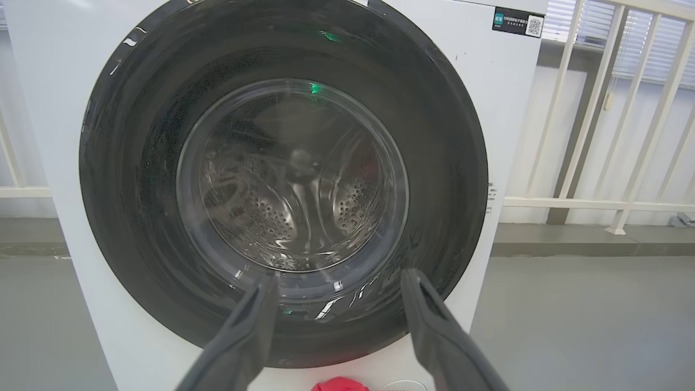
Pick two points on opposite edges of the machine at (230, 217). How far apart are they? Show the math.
Real size ≈ 54.1 cm
Opposite edges: (59, 217), (497, 217)
Size in pixels = 497 - 59 = 438 px
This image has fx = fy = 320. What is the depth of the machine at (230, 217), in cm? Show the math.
Depth = focal length * real size / size in pixels = 320 * 54.1 / 438 = 39.5 cm
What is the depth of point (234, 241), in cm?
42.5
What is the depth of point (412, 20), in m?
0.331
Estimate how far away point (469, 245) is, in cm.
39.7
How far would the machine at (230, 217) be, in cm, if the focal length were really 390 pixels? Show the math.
Depth = focal length * real size / size in pixels = 390 * 54.1 / 438 = 48.2 cm
